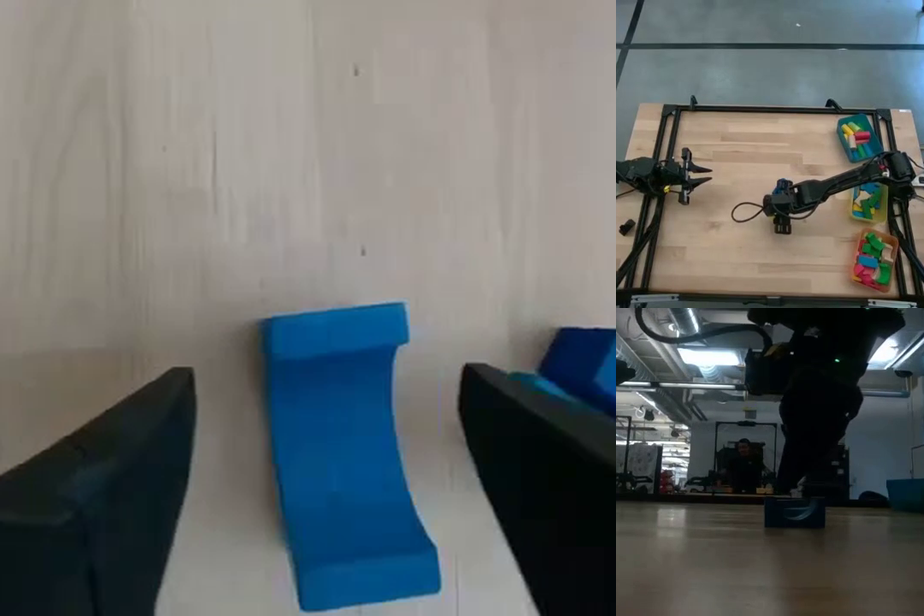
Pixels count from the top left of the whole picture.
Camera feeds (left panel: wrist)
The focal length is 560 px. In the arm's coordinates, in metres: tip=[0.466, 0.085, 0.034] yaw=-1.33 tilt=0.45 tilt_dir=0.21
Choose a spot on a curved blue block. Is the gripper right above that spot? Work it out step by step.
Curved blue block: pixel (345, 450)
Where the gripper would land: (311, 393)
Error right in the picture: about 0.008 m
Error up in the picture: about -0.013 m
Picture right, in the arm's axes = (cos(yaw), sin(yaw)) = (cos(-1.33), sin(-1.33)) = (0.238, -0.971)
Picture up, in the arm's axes = (-sin(yaw), cos(yaw)) = (0.971, 0.238)
Move = error right * picture right + error up * picture up = 0.008 * (0.238, -0.971) + (-0.013) * (0.971, 0.238) = (-0.011, -0.011) m
Goal = tip + move = (0.466, 0.085) + (-0.011, -0.011) = (0.455, 0.074) m
Length of the move = sqrt((-0.011)^2 + (-0.011)^2) = 0.016 m
Lined up (within 0.02 m)? 0.016 < 0.02, so yes
